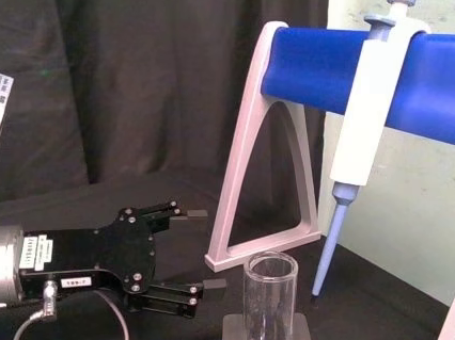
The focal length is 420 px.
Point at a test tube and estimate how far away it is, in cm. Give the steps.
Pixel: (269, 287)
Edge pixels: (246, 332), (292, 332)
Size in the image = 292 - 246 = 46 px
True size ≈ 1.6 cm
Distance = focal length * true size / size in the image = 420 * 1.6 / 46 = 14.6 cm
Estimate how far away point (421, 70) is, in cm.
29.2
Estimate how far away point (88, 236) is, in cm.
33.2
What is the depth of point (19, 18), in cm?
59.1
